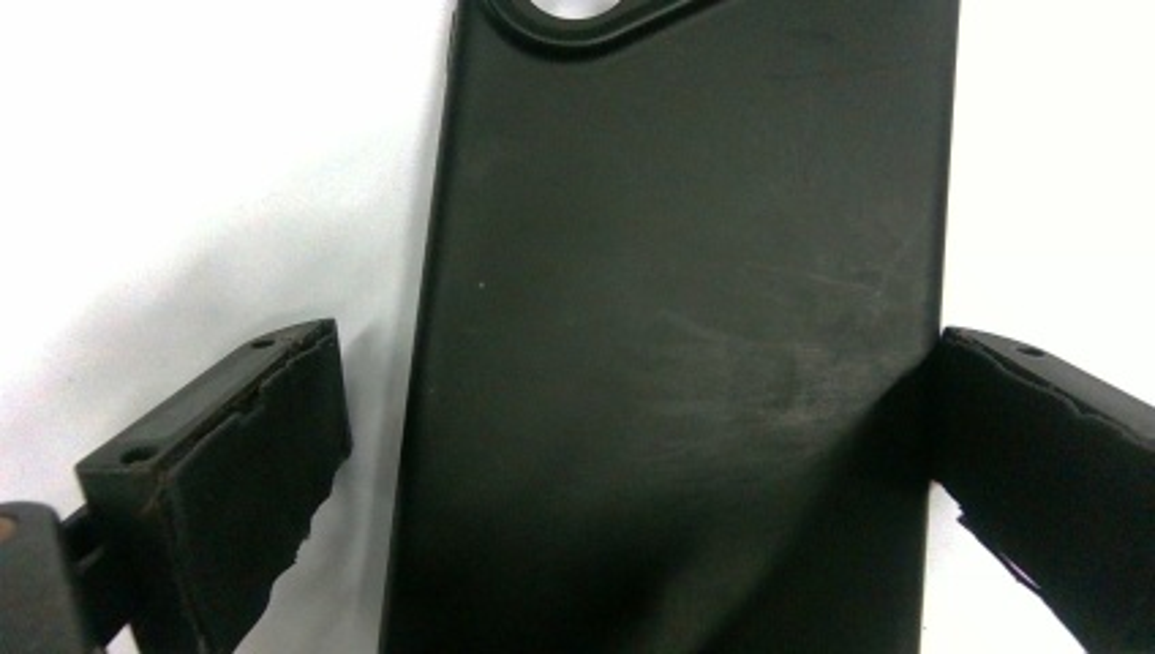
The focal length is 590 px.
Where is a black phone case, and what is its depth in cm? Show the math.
Location: (663, 489)
Endpoints: (423, 311), (932, 342)
Size in pixels = √((932 − 423)² + (342 − 311)²) = 510 px
Real size ≈ 6.8 cm
Depth = focal length × real size / size in pixels = 590 × 6.8 / 510 = 7.9 cm
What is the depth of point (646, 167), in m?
0.086
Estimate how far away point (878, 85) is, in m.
0.088
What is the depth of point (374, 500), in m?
0.093
